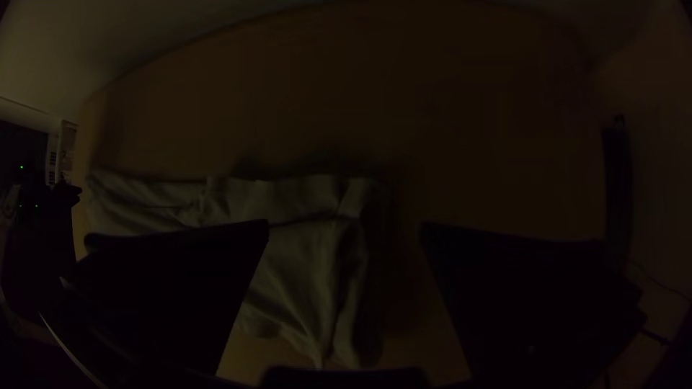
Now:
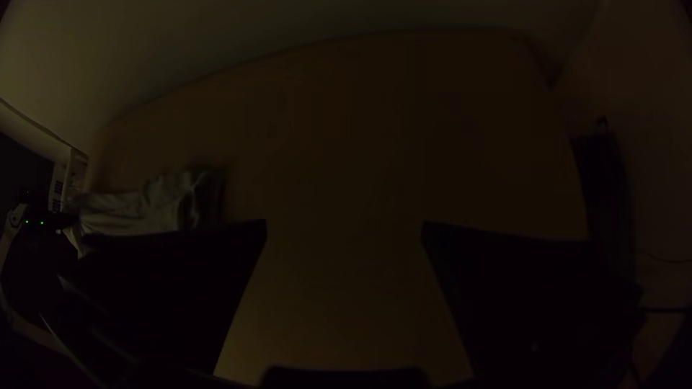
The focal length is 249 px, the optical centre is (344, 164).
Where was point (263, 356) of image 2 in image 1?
[254, 362]
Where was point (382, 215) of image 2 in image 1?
[389, 239]
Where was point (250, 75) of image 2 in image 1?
[236, 42]
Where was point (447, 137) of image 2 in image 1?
[479, 148]
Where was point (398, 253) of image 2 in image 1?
[402, 283]
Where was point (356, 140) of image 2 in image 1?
[364, 140]
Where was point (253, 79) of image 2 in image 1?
[239, 47]
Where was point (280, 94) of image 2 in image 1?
[271, 69]
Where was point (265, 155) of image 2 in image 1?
[251, 150]
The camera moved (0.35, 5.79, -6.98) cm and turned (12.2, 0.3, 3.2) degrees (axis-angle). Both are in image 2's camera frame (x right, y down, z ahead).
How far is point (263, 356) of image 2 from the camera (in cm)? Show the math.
In image 1: (254, 362)
Lens distortion: too large to triangulate
Estimated depth ≈ 24.1 cm
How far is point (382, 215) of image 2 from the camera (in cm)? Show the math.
In image 1: (389, 239)
Lens distortion: small
Without the rotation = (389, 239) rotated by (-12.2, -0.3, -3.2) degrees = (398, 299)
Parallax in y = 299 - 215 = 84 px
Pixels from centre = 299 - 164 = 135 px
Depth = (focal length × move down - pixels from centre × move ahead) / parallax = (249 × 5.79 - 135 × (-6.98)) / 84 = (1441.71 - (-942.3)) / 84 = 2384.01 / 84 = 28.4 cm
